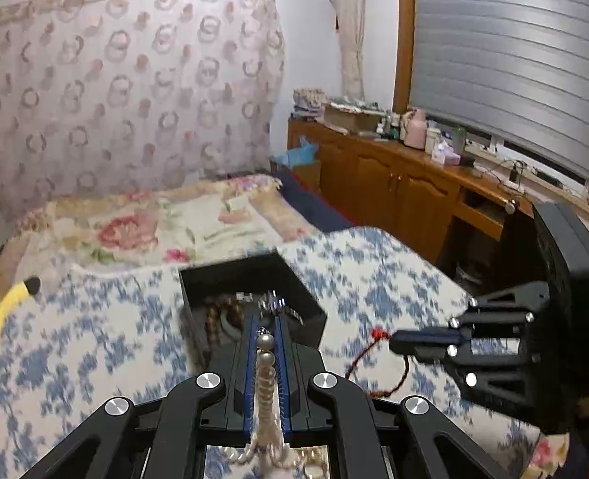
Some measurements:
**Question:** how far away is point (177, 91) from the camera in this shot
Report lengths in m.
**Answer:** 1.742 metres

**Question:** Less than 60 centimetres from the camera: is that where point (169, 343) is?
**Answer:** yes

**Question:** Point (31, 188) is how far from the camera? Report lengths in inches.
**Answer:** 55.5 inches

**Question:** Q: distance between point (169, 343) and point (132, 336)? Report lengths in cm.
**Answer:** 4.8 centimetres

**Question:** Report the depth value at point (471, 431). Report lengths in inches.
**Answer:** 8.7 inches

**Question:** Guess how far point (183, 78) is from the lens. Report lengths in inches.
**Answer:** 67.5 inches

